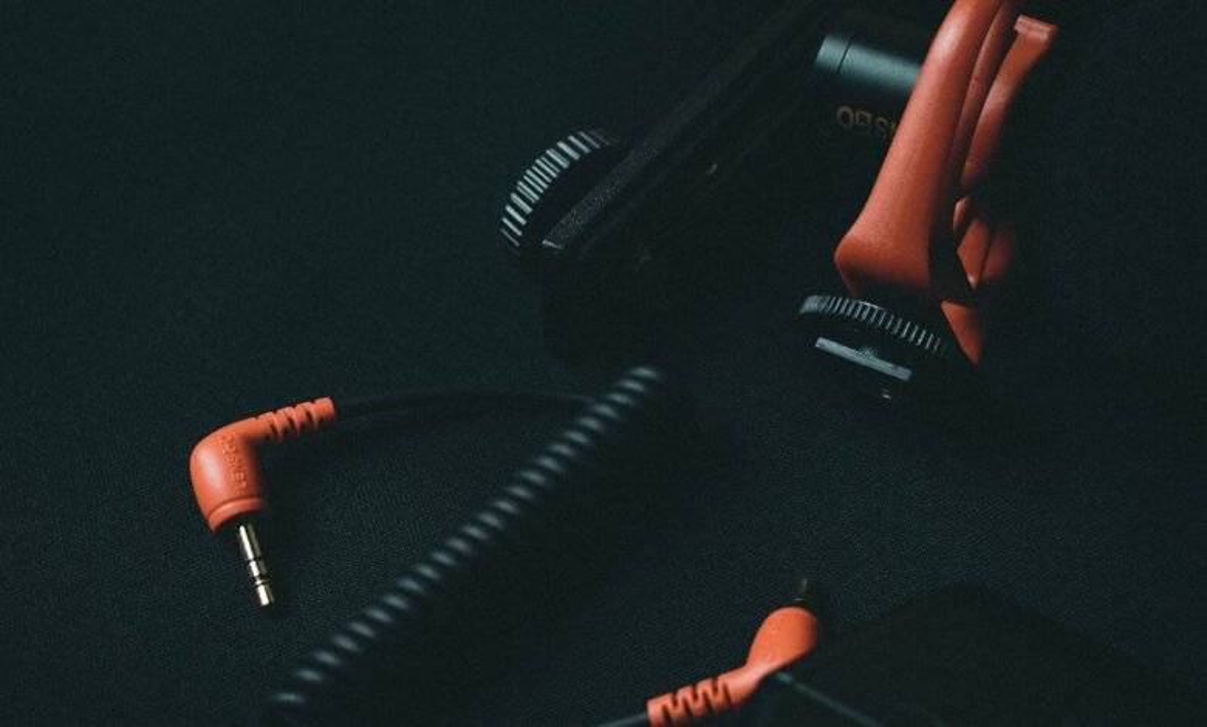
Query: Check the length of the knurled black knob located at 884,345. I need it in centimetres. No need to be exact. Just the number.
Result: 3
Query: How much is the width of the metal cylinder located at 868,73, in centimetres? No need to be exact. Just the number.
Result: 2
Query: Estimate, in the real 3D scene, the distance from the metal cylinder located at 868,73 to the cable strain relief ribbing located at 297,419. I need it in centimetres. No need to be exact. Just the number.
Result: 11
